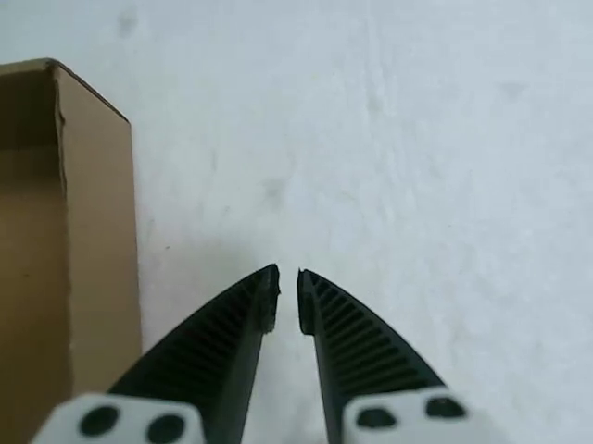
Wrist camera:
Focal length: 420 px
> Distance from camera to the spot at pixel (188, 62) minus distance to the spot at pixel (574, 379): what is it, in m? Answer in a sentence.
Depth difference is 0.033 m.
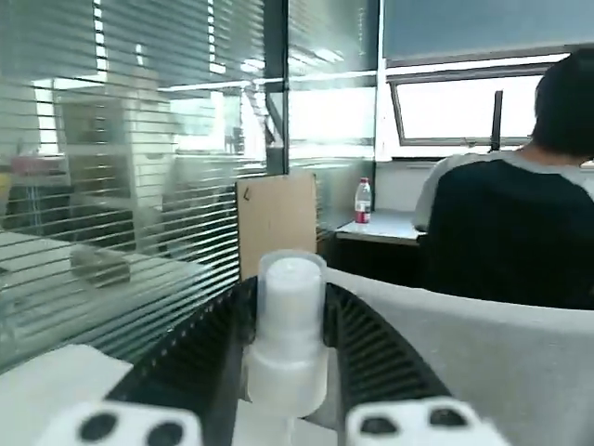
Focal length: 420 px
> Distance from camera to the spot at pixel (106, 300) minus distance to the spot at pixel (543, 328): what is it, in m? Answer in a sentence.
Depth difference is 0.409 m.
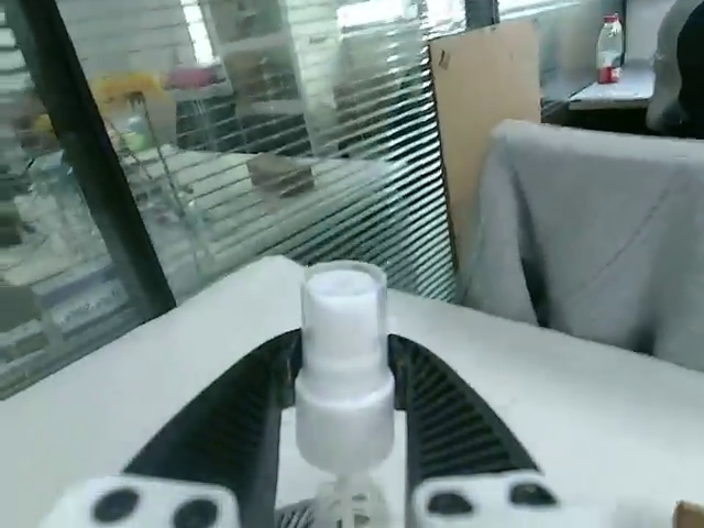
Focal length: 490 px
> Distance from camera to the spot at pixel (460, 28) minus distance to the spot at pixel (657, 383): what is it, in m? Answer in a sentence.
Depth difference is 0.647 m.
